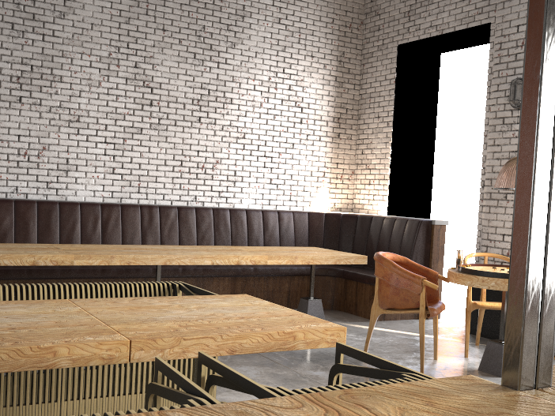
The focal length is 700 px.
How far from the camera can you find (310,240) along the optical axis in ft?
28.8

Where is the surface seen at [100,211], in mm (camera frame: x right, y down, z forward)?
(-1901, 35, 7553)

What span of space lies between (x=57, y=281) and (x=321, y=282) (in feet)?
10.1

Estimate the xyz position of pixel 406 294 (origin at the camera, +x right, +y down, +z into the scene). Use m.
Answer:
(1.02, 0.69, 5.50)

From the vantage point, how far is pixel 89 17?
7.88 metres

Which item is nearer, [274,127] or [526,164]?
[526,164]

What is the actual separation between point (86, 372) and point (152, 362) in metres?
0.38

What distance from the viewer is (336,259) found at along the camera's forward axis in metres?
6.99

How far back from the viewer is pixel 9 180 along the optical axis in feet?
24.7

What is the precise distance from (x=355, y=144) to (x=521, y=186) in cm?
867

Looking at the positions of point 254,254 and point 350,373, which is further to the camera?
point 254,254

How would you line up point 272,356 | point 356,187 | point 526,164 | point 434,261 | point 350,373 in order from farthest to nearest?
point 356,187
point 434,261
point 272,356
point 350,373
point 526,164

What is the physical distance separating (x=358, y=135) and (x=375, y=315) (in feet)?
14.2

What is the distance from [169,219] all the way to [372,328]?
9.92 feet

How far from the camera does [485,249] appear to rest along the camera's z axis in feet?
23.4

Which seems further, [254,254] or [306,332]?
[254,254]

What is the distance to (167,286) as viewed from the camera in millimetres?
4591

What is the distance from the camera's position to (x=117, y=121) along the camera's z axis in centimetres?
808

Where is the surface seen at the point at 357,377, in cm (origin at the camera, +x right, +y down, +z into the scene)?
(60, 127, 520)

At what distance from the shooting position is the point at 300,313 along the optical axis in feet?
11.3

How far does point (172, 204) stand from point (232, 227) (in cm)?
76

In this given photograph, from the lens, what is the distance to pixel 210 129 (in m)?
8.67

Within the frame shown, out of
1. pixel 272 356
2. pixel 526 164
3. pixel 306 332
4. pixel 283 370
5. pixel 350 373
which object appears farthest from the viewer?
pixel 272 356
